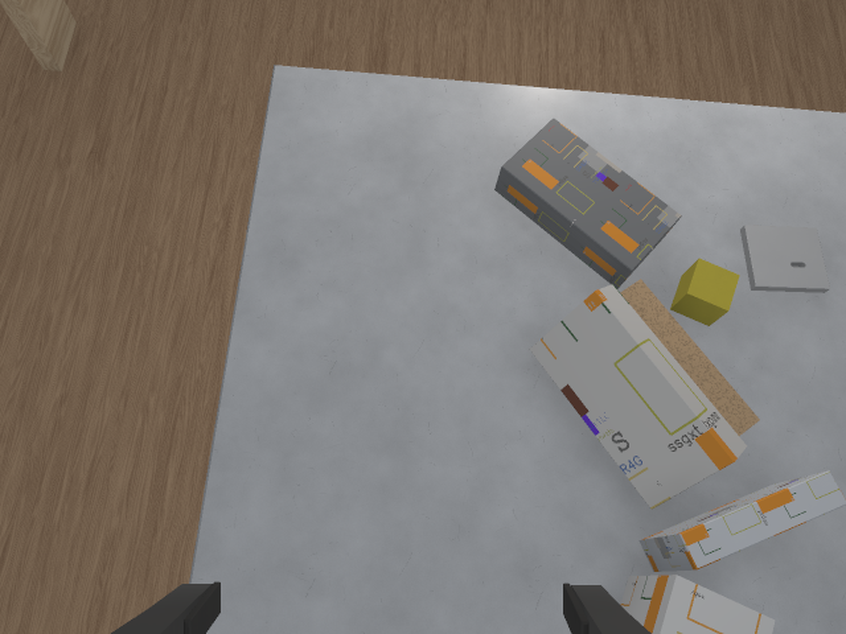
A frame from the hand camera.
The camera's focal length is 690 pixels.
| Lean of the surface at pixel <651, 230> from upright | 90 deg |
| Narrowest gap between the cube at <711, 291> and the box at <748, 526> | 14cm |
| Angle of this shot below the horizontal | 68 deg |
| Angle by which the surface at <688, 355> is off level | 0 deg |
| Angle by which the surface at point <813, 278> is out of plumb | 90 deg |
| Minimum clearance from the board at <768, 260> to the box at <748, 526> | 17cm |
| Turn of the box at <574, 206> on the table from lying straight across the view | 43 deg |
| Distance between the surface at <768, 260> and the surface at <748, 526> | 26cm |
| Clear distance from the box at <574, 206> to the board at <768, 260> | 7cm |
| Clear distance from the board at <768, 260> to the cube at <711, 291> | 3cm |
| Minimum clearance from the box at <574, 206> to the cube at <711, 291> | 3cm |
